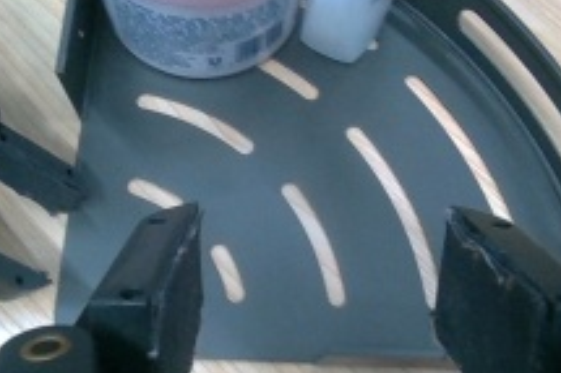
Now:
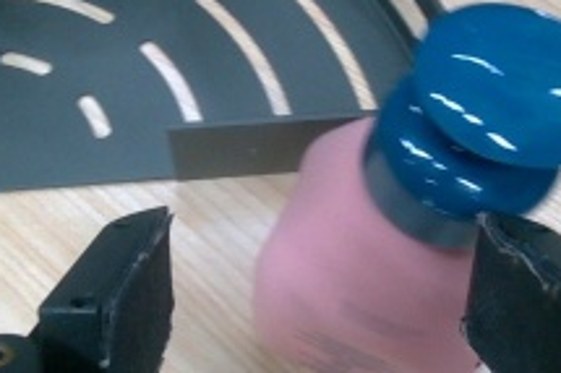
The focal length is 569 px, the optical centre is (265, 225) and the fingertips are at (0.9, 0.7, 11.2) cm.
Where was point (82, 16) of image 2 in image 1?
[219, 141]
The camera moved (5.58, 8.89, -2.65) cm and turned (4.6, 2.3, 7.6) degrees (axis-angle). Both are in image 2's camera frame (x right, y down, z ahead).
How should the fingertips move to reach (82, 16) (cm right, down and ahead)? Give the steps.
In image 1: (219, 141)
Lens distortion: small
Without the rotation = (219, 141) rotated by (-4.6, -2.3, -7.6) degrees = (189, 195)
Disparity in y = 195 - 16 = 179 px
Pixels from centre = 195 - 225 = -30 px
Depth = (focal length × move down - pixels from centre × move ahead) / disparity = (569 × 8.89 - (-30) × (-2.65)) / 179 = (5058.41 - 79.5) / 179 = 4978.91 / 179 = 27.8 cm
Right of the camera = (x - centre x) × depth / focal length = (82 - 265) × 27.8 / 569 = -8.9 cm
Down from the camera = (y - centre y) × depth / focal length = (16 - 225) × 27.8 / 569 = -10.2 cm
From the fingertips = (right, down, depth) - fingertips = (-8.9, -10.2, 27.8) - (0.9, 0.7, 11.2) = (-9.8, -10.9, 16.6) cm
Between the fingers? no
